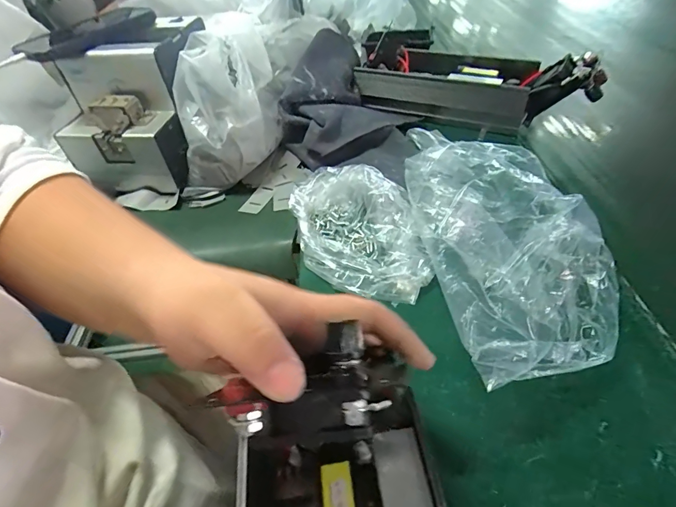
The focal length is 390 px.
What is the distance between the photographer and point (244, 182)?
48.5 centimetres

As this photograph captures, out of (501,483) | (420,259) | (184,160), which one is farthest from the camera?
(184,160)

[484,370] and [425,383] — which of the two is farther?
[425,383]

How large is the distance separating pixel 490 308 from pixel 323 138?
1.041 feet

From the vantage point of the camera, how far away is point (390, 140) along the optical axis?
501 mm

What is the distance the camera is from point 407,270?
0.352m

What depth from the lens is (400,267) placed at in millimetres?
354

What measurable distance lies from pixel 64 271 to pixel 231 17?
48.4cm

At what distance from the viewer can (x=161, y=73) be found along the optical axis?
0.439 m

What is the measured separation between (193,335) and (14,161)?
0.214m

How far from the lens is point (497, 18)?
112.9 centimetres

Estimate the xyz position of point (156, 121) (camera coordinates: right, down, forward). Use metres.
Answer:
(-0.217, -0.158, 0.475)

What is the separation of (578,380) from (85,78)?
569 mm

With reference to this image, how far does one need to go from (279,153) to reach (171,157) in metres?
0.133

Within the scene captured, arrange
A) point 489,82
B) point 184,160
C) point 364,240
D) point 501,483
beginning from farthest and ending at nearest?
point 489,82, point 184,160, point 364,240, point 501,483

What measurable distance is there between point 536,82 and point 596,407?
0.415 metres

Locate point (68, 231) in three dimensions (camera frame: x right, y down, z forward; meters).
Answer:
(-0.172, -0.014, 0.252)

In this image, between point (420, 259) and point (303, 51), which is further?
point (303, 51)

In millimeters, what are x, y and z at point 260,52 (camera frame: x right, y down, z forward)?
(-99, -257, 508)

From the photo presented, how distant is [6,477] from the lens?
177mm

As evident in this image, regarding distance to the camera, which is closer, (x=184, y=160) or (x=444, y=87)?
(x=184, y=160)

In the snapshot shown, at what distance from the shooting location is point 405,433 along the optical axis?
209 mm

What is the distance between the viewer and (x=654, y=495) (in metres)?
0.228
